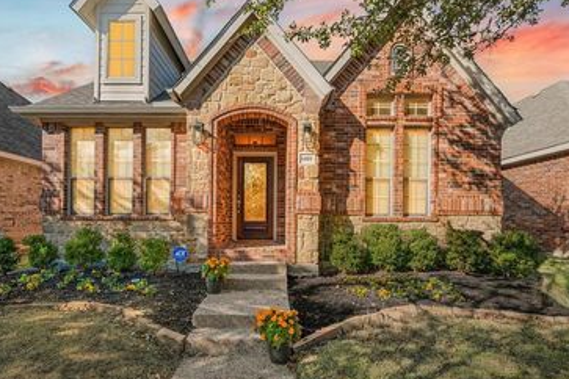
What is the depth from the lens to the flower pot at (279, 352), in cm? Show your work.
Edge pixels: (268, 353), (292, 353)
Physical span across the view ≈ 29.0 cm
Apparent span = 292 − 268 = 24 px
Focal length ≈ 390 px
Depth = focal length × physical span / apparent span = 390 × 29.0 / 24 = 471.2 cm
